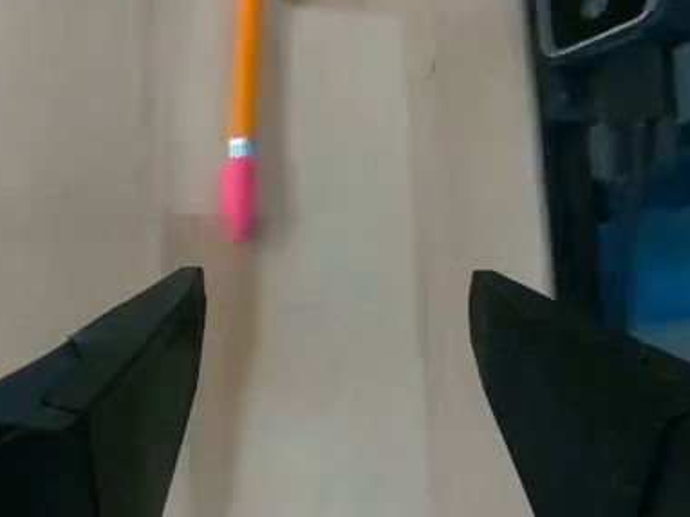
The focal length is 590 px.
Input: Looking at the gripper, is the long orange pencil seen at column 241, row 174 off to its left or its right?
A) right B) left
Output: B
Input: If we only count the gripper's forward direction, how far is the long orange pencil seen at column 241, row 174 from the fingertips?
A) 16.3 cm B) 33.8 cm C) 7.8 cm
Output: C
